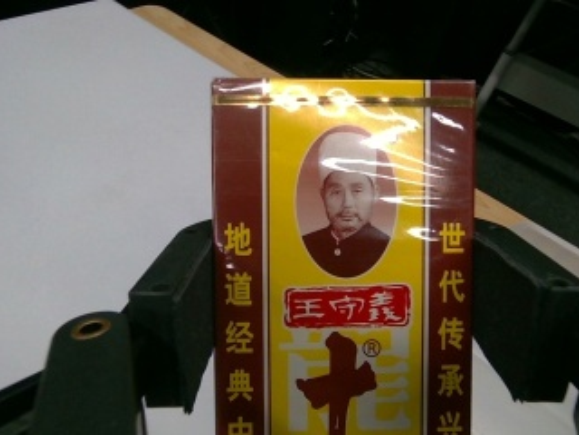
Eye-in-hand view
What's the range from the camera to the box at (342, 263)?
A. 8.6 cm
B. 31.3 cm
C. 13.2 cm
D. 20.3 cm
A
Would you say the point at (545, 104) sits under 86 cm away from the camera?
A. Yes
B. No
B
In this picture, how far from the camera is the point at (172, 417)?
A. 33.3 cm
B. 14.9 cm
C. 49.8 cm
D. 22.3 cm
D
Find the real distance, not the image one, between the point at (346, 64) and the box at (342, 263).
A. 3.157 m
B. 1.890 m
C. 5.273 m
B
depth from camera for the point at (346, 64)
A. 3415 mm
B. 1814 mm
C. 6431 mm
B
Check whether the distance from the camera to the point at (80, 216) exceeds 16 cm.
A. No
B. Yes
B
